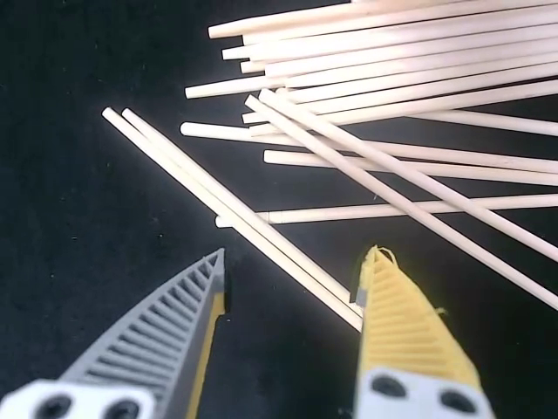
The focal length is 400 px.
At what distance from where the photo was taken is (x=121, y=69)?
17.8 cm

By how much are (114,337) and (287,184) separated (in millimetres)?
111

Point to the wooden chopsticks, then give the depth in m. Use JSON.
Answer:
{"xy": [393, 78], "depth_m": 0.175}

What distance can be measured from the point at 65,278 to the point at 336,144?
0.473 ft

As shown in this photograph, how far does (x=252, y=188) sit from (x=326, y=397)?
110mm

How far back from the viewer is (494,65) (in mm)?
174

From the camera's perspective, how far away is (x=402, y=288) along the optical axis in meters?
0.11

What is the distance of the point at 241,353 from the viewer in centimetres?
19.6

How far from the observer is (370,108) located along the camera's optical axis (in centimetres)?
17.7

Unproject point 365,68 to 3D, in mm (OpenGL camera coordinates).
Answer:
(42, 60, -174)

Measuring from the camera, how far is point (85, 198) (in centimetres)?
18.7

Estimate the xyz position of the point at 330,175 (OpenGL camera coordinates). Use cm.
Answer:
(2.9, 1.4, -18.4)

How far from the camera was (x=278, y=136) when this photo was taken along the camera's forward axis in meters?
0.18

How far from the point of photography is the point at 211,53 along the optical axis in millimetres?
177

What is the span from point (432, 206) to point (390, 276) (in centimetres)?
7.6
